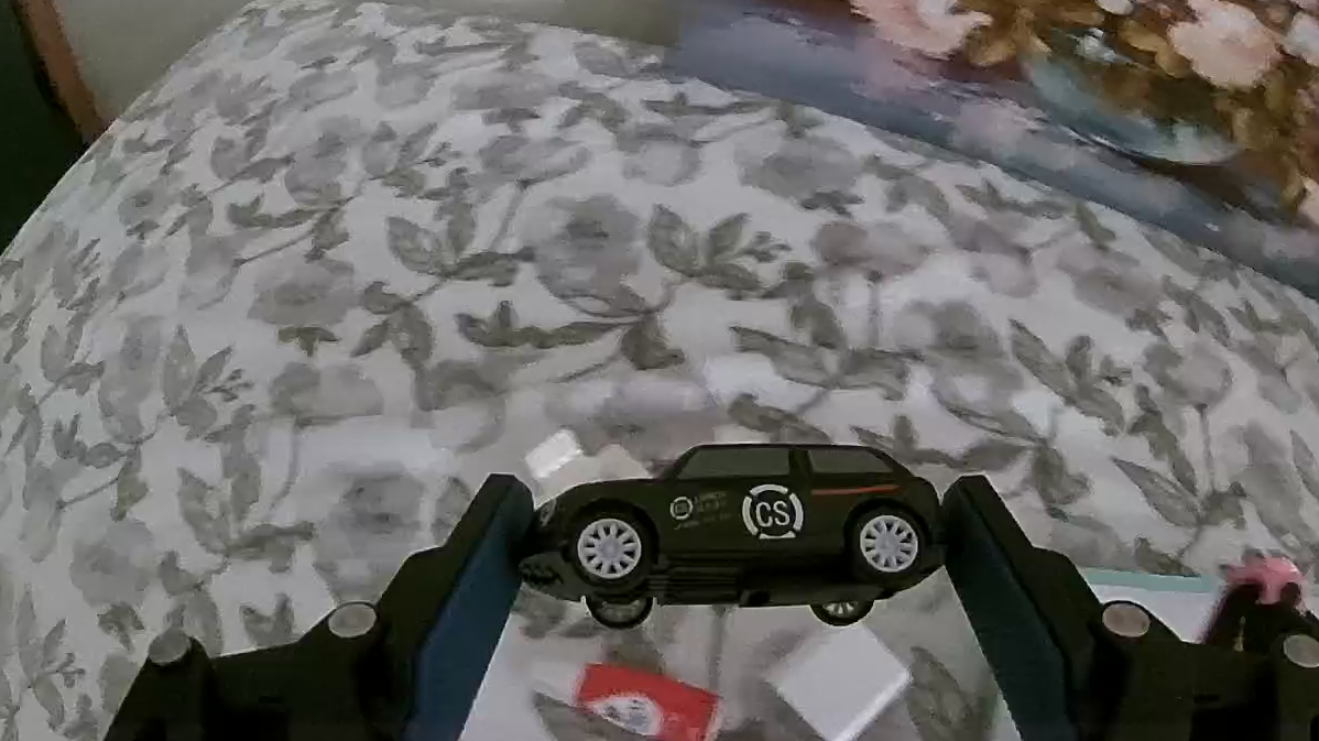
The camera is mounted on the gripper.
* **nearer item, the black toy car vs the grey floral cloth:** the black toy car
* **the black toy car physical width:** 1.0 inches
